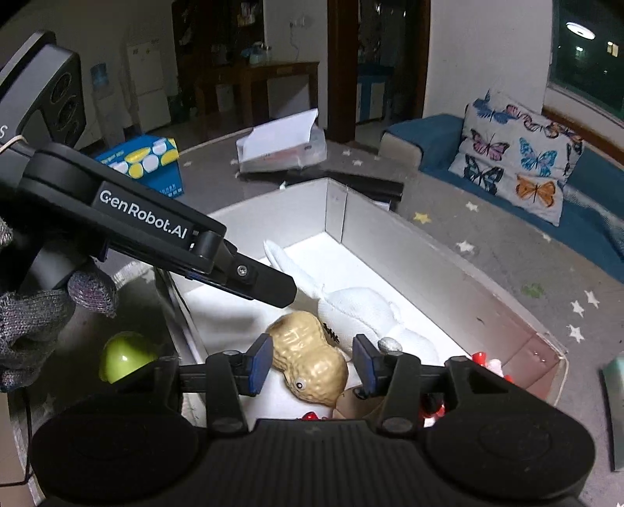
green ball in frame = Yes.
depth to the spot at (85, 135) = 2.830 meters.
distance from camera to the blue-and-yellow carton = 0.347 meters.
tan peanut toy (x, y) = (308, 359)
